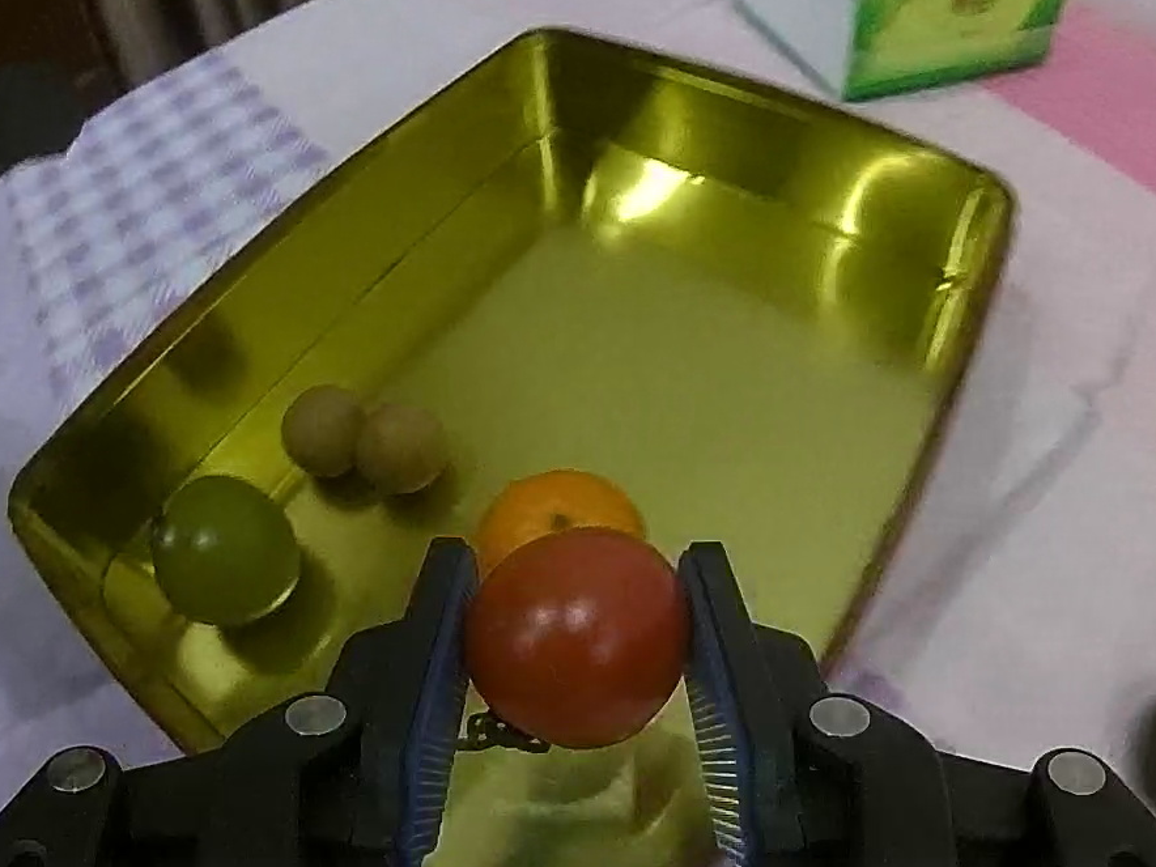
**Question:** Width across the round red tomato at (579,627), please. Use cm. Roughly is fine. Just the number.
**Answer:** 3

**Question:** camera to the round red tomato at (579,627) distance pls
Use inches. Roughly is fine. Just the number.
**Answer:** 4

